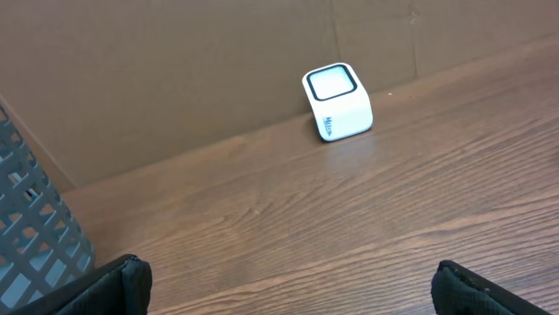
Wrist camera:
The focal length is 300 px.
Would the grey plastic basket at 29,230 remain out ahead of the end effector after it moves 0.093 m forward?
yes
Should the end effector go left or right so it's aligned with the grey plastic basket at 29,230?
left
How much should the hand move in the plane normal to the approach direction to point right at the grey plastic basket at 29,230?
left by 0.234 m, down by 0.097 m
